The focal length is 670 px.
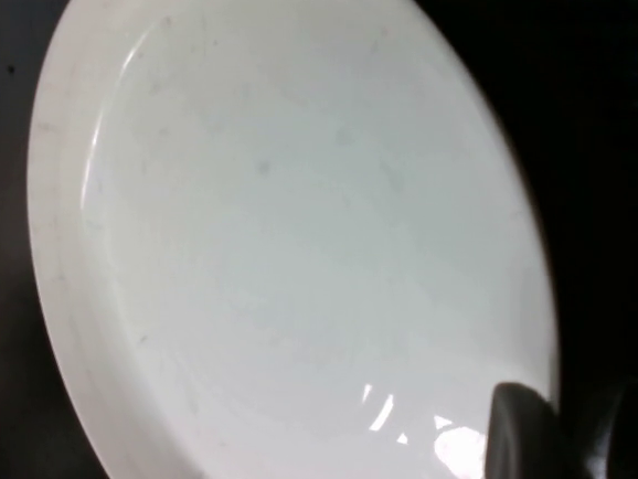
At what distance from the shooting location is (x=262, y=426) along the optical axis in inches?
7.90

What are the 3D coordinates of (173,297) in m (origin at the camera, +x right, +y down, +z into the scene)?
(-0.047, 0.019, 0.216)

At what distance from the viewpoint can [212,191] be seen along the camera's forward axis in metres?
0.193

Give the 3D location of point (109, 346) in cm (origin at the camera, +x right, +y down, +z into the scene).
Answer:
(-7.4, 3.8, 23.6)

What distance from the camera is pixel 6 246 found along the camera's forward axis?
289mm

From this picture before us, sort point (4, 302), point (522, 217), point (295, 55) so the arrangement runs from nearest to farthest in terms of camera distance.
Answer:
point (522, 217), point (295, 55), point (4, 302)

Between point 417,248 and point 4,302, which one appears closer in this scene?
point 417,248

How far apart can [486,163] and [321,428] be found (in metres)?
0.090

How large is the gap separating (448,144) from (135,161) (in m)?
0.111

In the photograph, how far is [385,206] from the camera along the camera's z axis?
0.511 feet

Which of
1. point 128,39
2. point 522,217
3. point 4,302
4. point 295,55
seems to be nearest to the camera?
point 522,217

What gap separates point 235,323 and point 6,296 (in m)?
0.154

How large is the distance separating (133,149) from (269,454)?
10.3 centimetres

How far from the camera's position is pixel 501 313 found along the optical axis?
0.140 m

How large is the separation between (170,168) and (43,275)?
0.236ft

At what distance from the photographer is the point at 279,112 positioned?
0.170 m

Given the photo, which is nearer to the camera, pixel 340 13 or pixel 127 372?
pixel 340 13

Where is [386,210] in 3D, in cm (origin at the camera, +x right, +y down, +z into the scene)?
(1.6, -0.7, 15.6)

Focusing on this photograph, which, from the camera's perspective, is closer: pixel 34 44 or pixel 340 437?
pixel 340 437

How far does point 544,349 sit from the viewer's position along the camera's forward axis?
5.33 inches

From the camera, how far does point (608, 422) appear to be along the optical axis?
0.133 metres

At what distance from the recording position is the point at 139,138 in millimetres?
207

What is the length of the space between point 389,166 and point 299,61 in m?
0.035
